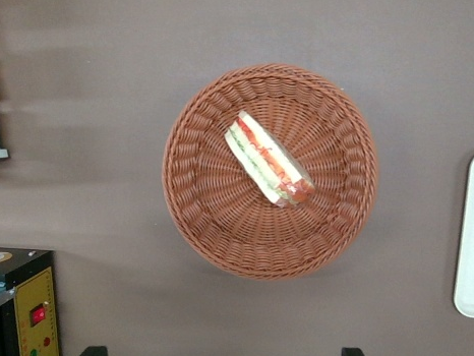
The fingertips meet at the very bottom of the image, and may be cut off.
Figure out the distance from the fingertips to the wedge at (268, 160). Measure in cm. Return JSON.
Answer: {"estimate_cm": 34.9}
